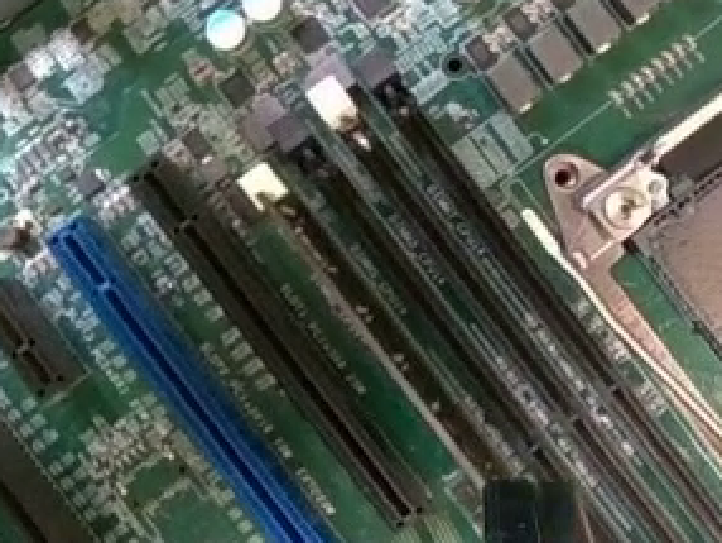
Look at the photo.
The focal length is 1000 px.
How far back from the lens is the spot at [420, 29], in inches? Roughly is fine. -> 8in
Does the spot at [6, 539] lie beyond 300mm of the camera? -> Nope
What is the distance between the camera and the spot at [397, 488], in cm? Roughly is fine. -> 20cm
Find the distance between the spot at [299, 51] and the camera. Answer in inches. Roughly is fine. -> 8in
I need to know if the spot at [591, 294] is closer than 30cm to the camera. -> Yep
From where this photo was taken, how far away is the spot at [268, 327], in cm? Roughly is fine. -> 20cm
